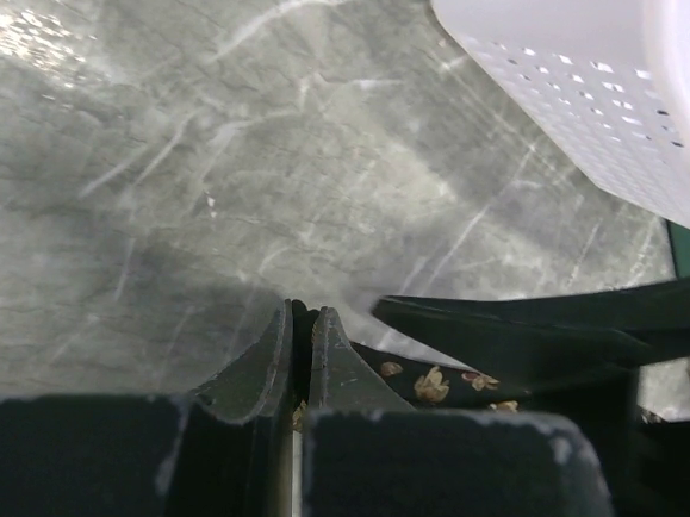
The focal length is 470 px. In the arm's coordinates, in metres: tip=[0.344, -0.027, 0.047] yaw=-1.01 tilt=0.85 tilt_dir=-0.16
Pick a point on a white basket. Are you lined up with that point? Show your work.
White basket: at (595, 49)
Spot straight below the gripper: (257, 285)
Gap right in the picture ≈ 0.064 m
Gap up in the picture ≈ 0.080 m
Picture right, in the arm's axes = (cos(yaw), sin(yaw)) = (cos(-1.01), sin(-1.01)) = (0.532, -0.847)
Picture up, in the arm's axes = (-sin(yaw), cos(yaw)) = (0.847, 0.532)
Move = gap right × picture right + gap up × picture up = 0.064 × (0.532, -0.847) + 0.080 × (0.847, 0.532) = (0.102, -0.012) m
Goal = tip + move = (0.344, -0.027) + (0.102, -0.012) = (0.446, -0.039) m
Distance to move = √(0.102² + (-0.012)²) = 0.103 m
Lined up (within 0.02 m)? 0.103 ≥ 0.02, so no
